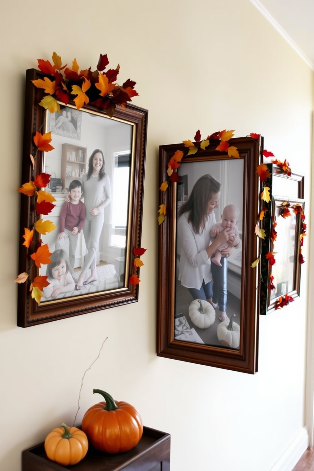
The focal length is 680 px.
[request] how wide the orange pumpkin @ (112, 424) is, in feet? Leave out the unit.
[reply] 0.4
